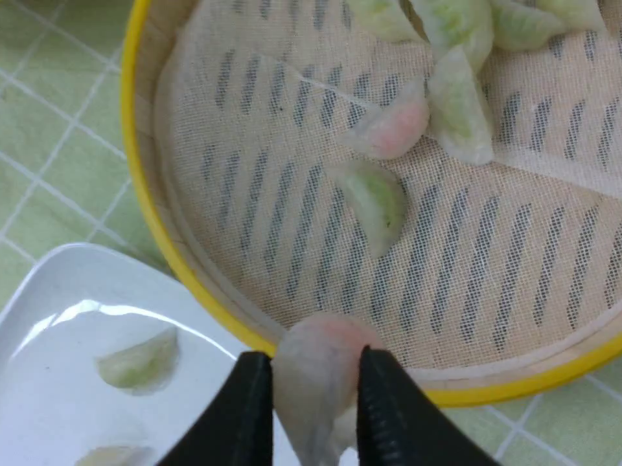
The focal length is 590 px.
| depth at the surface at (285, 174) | 290 millimeters |
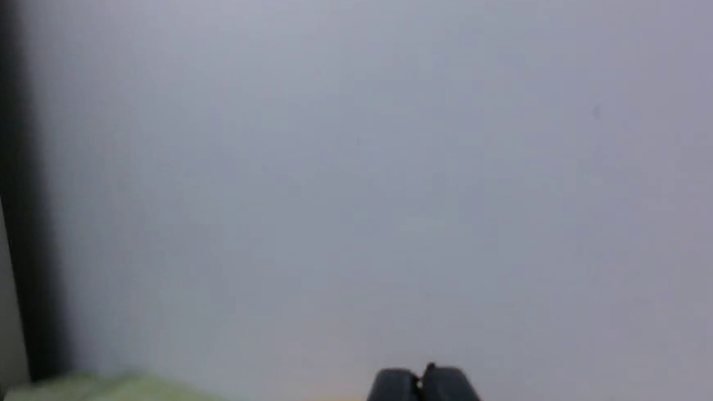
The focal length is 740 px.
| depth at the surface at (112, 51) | 960 millimeters |
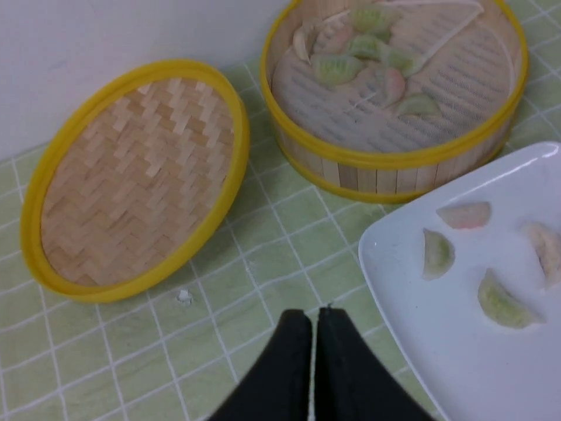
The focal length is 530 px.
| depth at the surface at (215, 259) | 515 millimeters |
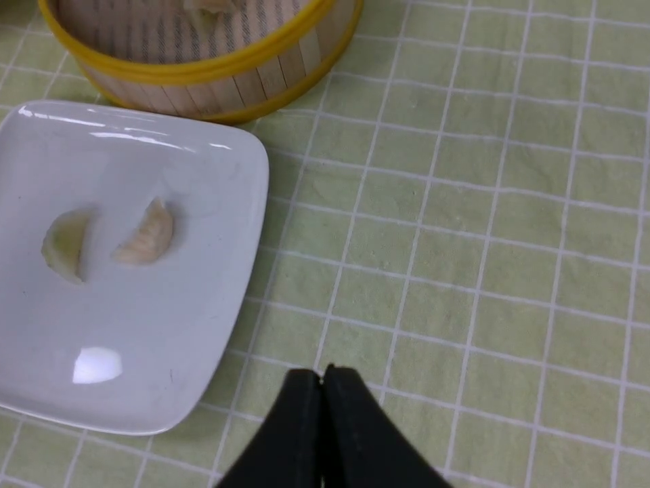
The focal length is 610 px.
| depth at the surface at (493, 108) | 473 millimeters |
